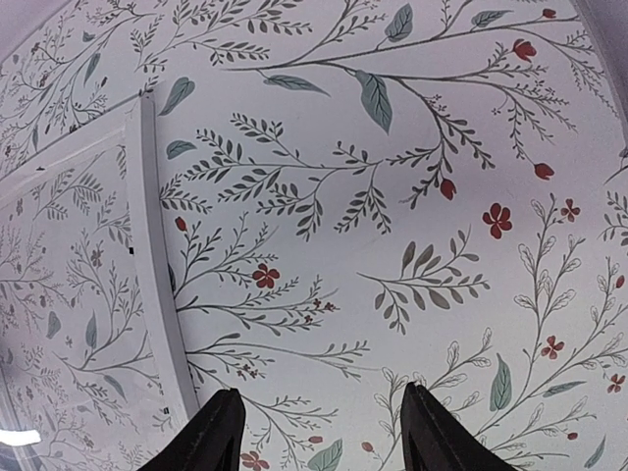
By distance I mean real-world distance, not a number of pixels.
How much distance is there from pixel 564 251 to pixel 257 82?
0.200 metres

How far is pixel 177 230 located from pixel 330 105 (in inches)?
4.61

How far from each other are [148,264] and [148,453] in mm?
155

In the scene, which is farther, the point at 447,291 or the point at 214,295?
the point at 214,295

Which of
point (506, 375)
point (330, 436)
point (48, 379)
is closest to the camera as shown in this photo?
point (506, 375)

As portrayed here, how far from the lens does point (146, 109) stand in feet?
0.662

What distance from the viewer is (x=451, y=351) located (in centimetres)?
15.8

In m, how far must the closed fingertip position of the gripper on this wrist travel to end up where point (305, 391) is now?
0.090

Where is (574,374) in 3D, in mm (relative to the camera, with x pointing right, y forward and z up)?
(149, 141, -81)

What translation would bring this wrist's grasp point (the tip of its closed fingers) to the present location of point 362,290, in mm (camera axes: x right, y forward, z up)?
(23, 76, 23)

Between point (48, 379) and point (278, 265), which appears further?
point (48, 379)

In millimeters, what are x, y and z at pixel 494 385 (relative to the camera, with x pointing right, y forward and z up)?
(97, 152, -83)

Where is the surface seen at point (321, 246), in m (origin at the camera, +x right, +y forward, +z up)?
(0.003, 0.175, -0.007)

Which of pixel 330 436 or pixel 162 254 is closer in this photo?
pixel 330 436

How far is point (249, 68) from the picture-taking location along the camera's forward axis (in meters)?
0.186

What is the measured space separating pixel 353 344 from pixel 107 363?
0.188m

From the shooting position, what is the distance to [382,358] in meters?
0.166

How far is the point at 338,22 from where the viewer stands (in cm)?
17.5

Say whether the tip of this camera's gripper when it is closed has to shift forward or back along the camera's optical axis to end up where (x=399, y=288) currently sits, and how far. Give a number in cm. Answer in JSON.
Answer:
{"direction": "forward", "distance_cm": 7.2}

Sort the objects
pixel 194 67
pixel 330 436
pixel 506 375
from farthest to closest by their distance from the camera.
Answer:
pixel 194 67 → pixel 330 436 → pixel 506 375

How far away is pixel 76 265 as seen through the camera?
21.7cm

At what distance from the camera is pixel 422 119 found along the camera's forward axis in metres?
0.164

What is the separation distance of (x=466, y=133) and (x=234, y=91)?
0.449ft

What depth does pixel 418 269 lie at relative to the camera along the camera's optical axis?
0.537 ft

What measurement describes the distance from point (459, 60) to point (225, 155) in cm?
14.7

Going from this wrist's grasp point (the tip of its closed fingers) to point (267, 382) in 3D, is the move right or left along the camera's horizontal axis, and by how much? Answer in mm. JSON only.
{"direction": "left", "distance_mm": 29}

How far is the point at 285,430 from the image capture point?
177 mm
